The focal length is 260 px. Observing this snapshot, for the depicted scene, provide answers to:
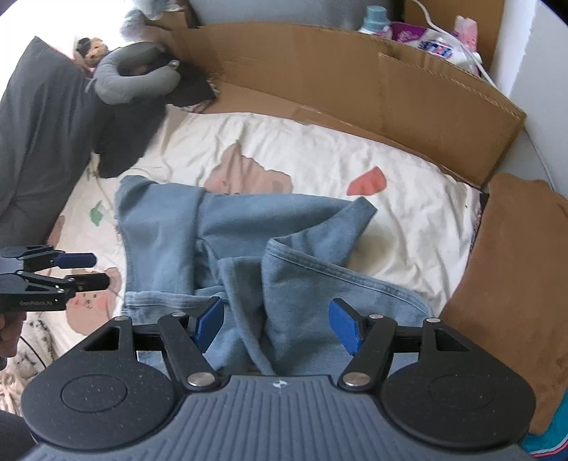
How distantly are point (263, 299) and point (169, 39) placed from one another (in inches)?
30.55

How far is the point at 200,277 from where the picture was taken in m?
0.41

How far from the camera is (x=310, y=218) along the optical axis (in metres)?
0.38

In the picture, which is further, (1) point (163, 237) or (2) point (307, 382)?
(1) point (163, 237)

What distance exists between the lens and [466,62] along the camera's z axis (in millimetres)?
281

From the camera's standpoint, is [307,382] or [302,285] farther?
[302,285]

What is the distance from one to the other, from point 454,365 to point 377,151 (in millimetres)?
462

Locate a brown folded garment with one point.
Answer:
(511, 277)

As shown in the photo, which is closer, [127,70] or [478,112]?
[478,112]

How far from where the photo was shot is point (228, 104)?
60.9cm

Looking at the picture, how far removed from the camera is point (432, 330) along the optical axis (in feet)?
0.28

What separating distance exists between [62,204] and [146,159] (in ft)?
1.22

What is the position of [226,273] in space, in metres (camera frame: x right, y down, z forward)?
(-0.075, 0.040, 0.326)

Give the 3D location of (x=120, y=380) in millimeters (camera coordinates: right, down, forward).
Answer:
(-45, 38, 54)

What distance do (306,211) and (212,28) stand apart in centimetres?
50.9

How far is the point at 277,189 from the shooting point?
1.542ft

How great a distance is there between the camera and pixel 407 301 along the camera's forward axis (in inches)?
13.30

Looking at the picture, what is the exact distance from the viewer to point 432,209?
0.39m

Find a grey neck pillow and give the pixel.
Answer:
[135, 75]
